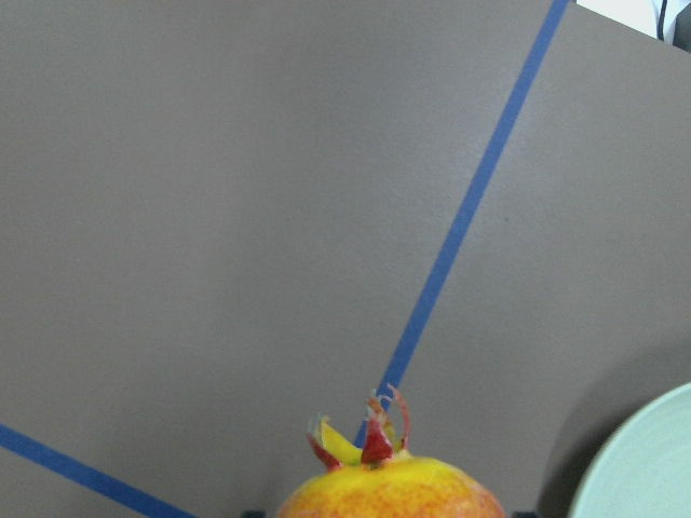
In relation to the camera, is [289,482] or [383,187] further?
[383,187]

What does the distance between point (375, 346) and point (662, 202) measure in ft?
0.671

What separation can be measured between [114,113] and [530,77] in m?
0.269

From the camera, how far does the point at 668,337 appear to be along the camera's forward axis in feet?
0.972

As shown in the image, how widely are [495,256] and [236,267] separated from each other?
0.509 ft

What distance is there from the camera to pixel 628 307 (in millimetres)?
299

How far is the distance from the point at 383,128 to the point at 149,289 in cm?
17.3

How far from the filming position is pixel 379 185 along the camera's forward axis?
0.309 m

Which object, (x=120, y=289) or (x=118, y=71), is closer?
(x=120, y=289)

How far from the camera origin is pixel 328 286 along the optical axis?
29.5cm

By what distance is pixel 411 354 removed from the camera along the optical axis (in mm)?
289

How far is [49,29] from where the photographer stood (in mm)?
319

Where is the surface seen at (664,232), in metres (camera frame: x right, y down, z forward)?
(0.199, -0.015, 0.310)

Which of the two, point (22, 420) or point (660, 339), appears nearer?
point (22, 420)

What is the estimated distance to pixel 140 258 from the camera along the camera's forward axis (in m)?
0.293

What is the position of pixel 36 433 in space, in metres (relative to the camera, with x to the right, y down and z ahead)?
(-0.169, 0.097, 0.272)

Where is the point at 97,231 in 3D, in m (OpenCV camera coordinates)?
(-0.147, -0.015, 0.294)

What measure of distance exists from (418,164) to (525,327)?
0.118 m

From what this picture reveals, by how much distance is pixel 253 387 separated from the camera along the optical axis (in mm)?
282

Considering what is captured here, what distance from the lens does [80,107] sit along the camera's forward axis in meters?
0.309

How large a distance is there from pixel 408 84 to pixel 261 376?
204mm
